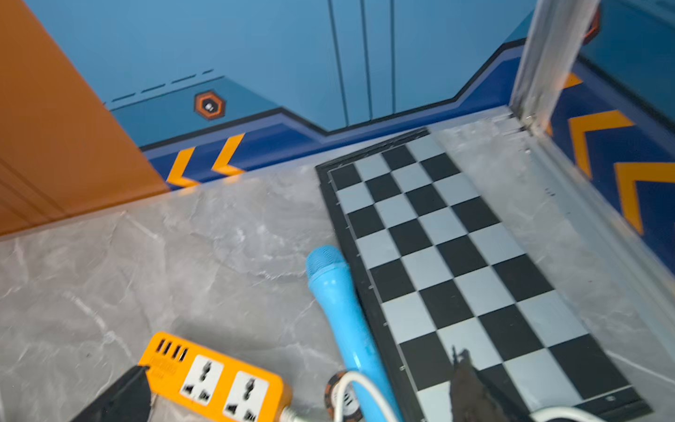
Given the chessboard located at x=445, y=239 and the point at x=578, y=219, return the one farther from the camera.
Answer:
The point at x=578, y=219.
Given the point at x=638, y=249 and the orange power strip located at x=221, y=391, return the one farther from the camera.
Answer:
The point at x=638, y=249.
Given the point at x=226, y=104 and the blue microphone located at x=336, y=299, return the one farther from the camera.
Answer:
The point at x=226, y=104.
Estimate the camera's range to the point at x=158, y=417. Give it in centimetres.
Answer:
30.6 centimetres.
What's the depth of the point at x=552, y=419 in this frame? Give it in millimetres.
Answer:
247 millimetres.
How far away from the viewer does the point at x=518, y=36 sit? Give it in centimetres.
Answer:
44.7 centimetres.
